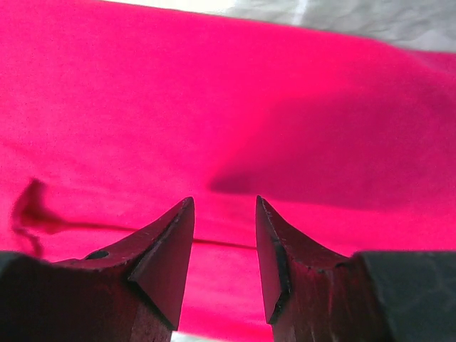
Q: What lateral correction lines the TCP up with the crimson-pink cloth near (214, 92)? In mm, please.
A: 4 mm to the left
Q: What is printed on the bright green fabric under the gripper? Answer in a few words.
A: The fabric is pink-red, with no visible print.
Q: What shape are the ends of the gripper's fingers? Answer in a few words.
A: Tapered to a point
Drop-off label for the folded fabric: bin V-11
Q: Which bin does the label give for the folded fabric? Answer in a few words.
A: Bin V-11
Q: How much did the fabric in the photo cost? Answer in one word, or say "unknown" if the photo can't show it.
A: Unknown
